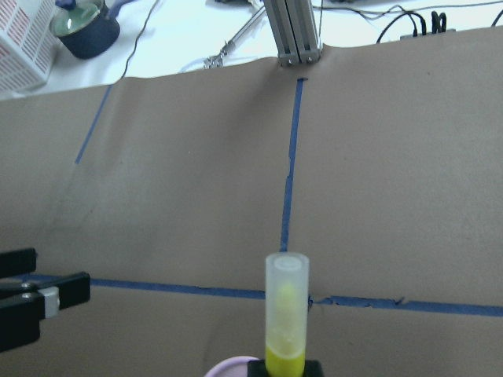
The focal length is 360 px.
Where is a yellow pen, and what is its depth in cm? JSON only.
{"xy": [287, 269], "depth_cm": 13.6}
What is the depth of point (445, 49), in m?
0.523
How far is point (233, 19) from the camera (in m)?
0.897
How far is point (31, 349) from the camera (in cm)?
48.5
